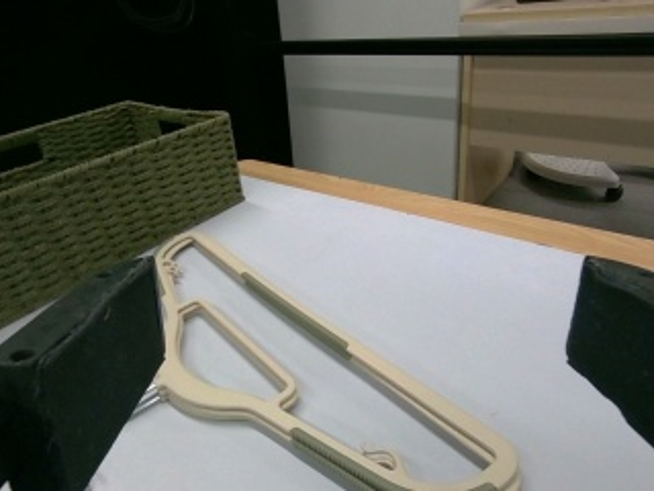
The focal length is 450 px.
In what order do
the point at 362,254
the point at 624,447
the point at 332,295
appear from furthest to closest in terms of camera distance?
1. the point at 362,254
2. the point at 332,295
3. the point at 624,447

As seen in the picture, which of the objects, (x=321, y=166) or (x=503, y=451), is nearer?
(x=503, y=451)

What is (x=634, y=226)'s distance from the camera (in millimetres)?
1559

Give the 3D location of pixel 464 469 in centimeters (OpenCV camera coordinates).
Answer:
(8.0, 13.0, 25.7)

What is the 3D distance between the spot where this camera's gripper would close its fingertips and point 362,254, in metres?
0.356

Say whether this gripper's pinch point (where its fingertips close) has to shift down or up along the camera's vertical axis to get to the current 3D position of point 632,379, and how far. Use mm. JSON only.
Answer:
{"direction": "down", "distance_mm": 18}

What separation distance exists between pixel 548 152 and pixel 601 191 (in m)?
0.564

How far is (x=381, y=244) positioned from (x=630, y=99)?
1137 millimetres

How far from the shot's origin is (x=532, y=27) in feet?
3.709

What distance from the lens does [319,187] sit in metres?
0.677

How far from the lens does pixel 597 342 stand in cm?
8.7

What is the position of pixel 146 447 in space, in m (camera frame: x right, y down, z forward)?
(-0.120, 0.133, 0.292)

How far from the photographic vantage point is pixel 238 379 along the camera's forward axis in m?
0.335

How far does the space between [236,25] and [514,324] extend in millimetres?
1262

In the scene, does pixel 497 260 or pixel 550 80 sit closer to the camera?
pixel 497 260

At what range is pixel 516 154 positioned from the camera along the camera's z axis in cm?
203.5

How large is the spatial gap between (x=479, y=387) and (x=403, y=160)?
1.432 metres

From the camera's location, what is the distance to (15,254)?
0.415 metres

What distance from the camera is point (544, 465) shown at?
25.4 cm

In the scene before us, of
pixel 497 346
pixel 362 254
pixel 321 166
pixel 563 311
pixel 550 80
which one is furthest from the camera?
pixel 321 166

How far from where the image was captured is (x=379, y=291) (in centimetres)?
41.2

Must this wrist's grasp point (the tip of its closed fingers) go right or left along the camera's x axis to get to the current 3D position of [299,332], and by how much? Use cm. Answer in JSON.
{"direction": "left", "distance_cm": 3.1}

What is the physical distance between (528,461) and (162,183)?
44.7 cm

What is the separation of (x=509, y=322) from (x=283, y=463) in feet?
0.680

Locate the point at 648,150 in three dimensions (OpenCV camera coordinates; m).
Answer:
(0.903, -0.267, 1.242)

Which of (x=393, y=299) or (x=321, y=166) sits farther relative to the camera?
(x=321, y=166)

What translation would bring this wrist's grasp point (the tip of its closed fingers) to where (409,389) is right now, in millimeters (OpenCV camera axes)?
(49, 93, 193)
